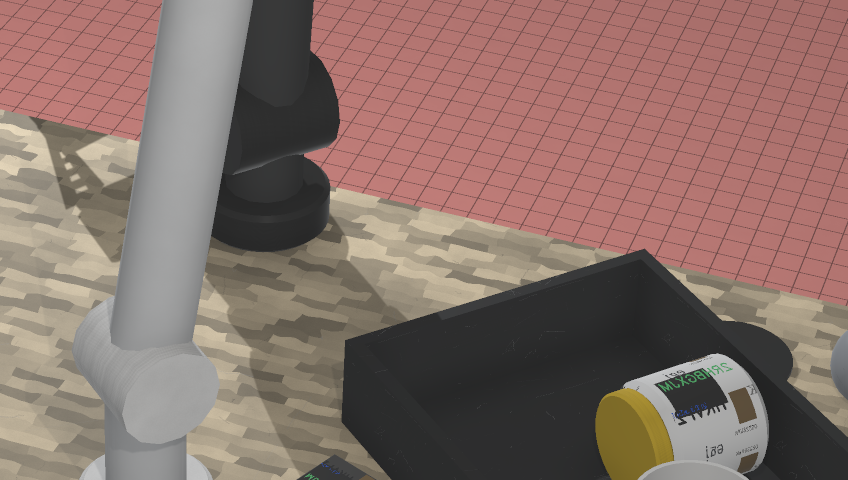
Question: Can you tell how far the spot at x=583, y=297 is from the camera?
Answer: roughly 215 cm

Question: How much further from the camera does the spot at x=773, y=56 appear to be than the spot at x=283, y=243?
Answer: roughly 195 cm

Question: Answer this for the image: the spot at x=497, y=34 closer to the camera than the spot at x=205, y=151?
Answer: nope

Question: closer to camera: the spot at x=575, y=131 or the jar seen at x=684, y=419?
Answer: the jar seen at x=684, y=419

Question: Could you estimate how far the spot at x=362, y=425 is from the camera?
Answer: roughly 207 cm

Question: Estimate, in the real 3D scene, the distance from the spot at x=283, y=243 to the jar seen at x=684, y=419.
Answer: roughly 42 cm

